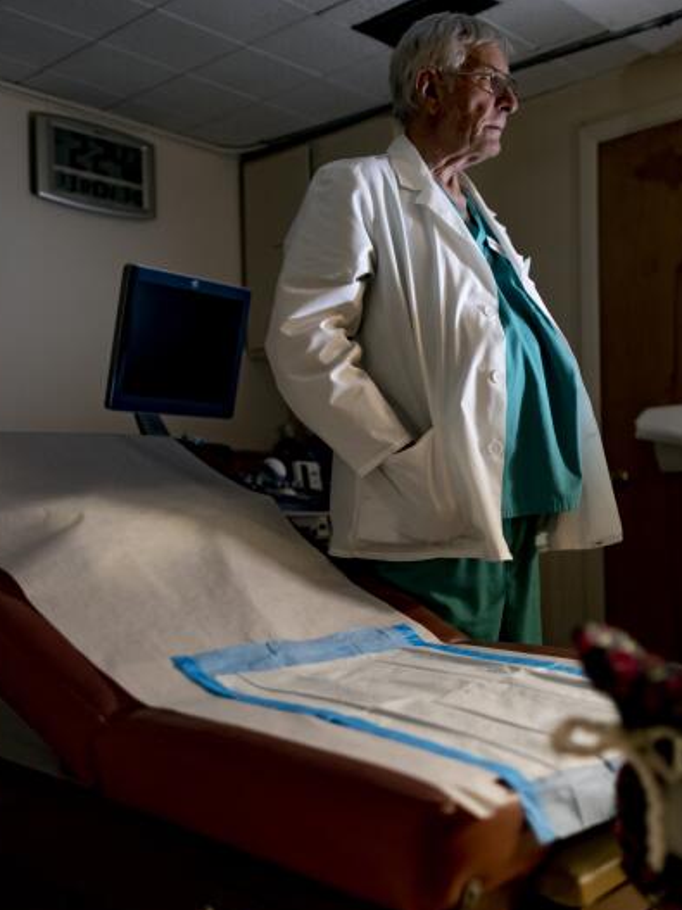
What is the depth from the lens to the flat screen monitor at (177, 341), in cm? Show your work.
Opposite edges: (187, 275), (166, 415)
Actual span across the line of sight ~ 28.9 cm
Span in pixels = sqrt((187 - 166)**2 + (415 - 275)**2) = 142 px
Focal length ~ 980 px
Distance = focal length * actual span / span in pixels = 980 * 28.9 / 142 = 199.5 cm
